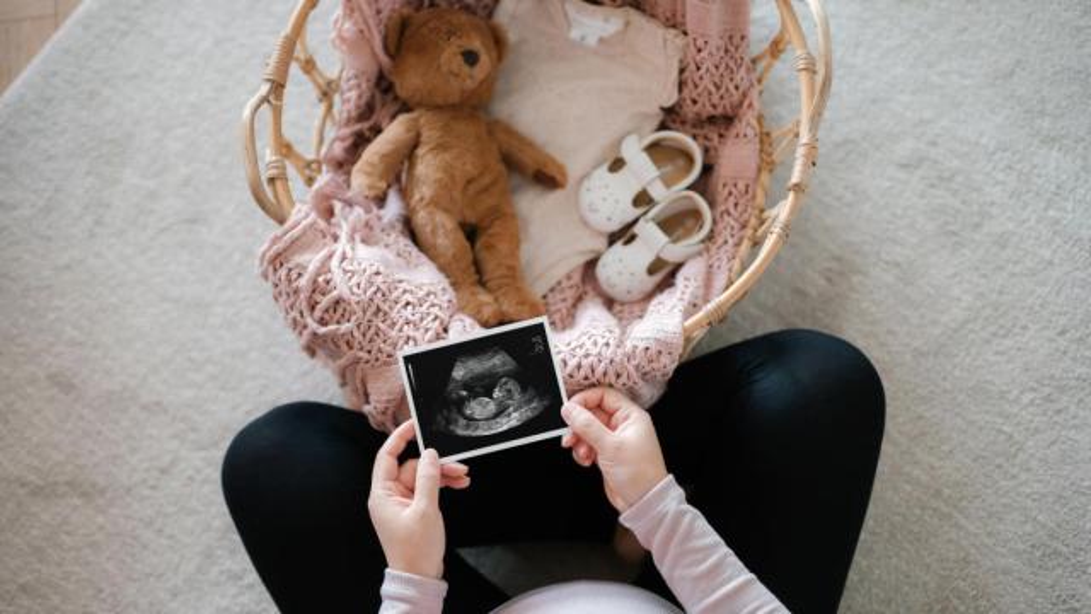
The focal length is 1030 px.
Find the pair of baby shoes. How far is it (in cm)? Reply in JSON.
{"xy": [652, 210], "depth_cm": 87.8}
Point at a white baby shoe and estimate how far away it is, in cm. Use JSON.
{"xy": [638, 178], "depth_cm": 87.9}
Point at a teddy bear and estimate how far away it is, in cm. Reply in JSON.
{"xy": [456, 159], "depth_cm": 83.0}
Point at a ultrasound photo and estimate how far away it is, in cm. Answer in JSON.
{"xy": [484, 391], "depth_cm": 71.8}
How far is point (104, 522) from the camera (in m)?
0.936
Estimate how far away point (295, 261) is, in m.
0.752
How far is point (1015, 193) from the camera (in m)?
1.010
